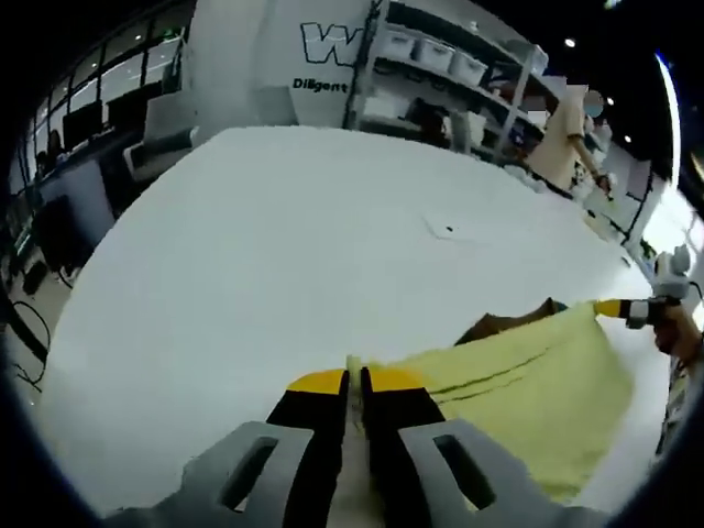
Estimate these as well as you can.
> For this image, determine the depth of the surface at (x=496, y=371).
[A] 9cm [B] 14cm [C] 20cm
B
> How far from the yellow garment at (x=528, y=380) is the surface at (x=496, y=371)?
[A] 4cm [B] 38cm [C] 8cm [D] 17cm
A
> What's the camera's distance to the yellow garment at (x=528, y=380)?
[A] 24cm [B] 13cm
B
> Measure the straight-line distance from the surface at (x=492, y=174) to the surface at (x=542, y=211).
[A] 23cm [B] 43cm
A
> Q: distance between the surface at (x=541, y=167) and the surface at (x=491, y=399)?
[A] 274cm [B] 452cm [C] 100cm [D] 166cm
D
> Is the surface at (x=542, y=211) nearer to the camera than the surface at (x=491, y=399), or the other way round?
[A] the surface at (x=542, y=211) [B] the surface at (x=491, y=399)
B
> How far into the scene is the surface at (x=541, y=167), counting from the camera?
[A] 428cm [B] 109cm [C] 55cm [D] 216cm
B
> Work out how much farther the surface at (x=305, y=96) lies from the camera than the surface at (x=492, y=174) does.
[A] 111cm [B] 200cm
A
